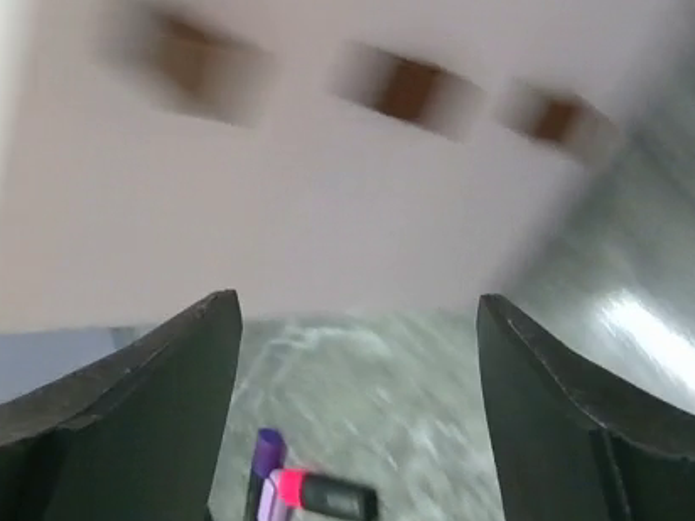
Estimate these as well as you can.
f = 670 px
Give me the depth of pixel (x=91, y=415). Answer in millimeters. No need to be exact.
Depth: 81 mm.

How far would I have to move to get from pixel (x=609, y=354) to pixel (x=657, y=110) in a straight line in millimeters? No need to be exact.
It comes to 112 mm.

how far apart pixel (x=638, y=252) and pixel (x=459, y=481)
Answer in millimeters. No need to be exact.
Around 172 mm.

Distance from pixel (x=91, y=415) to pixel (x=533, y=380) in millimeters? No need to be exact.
Estimated: 58 mm.

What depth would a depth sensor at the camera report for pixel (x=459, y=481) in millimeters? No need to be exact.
Maybe 381 mm.

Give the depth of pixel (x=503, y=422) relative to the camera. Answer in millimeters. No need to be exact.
I'd say 117 mm.

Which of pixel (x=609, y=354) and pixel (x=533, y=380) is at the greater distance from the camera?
pixel (x=609, y=354)

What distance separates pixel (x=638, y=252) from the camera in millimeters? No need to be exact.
288 mm from the camera.

